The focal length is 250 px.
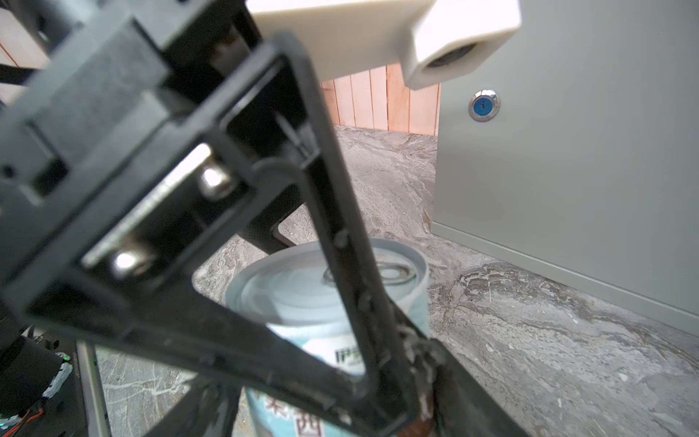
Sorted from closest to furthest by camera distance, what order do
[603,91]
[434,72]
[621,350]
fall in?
[434,72], [603,91], [621,350]

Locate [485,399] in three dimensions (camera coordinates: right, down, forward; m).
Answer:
(0.040, 0.046, 0.064)

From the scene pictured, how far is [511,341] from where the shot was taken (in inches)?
9.28

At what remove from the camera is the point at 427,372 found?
59mm

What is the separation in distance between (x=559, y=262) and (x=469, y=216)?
94mm

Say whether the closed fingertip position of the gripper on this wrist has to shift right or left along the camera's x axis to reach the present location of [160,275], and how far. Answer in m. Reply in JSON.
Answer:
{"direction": "left", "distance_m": 0.033}

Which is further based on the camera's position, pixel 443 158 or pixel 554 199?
pixel 443 158

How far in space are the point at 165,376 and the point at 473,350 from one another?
33.3 cm

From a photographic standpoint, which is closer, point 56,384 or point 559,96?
point 559,96

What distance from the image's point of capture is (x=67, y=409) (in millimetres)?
267

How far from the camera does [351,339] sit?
0.061 meters

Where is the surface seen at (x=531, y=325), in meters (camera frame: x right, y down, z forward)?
(0.199, 0.104, 0.242)

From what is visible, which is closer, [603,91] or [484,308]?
[603,91]

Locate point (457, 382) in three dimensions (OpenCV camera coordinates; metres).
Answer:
(0.038, 0.047, 0.073)

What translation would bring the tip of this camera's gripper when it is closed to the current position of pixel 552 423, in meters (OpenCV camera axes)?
(0.172, 0.101, 0.094)

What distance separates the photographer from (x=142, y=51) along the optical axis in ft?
0.140

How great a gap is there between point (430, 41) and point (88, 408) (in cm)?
43.4

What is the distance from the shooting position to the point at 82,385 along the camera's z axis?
28.8 centimetres

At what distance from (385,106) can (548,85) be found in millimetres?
528

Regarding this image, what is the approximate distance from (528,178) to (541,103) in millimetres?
66

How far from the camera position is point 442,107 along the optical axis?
257mm

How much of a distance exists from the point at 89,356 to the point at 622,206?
1.940 ft

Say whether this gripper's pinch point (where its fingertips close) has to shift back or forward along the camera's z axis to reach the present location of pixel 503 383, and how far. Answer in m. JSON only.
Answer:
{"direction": "forward", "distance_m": 0.118}

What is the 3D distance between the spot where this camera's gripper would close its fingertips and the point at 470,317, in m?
0.228

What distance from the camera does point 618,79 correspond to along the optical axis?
0.167m

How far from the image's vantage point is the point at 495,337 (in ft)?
0.789

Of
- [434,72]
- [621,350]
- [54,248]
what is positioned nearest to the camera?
[54,248]
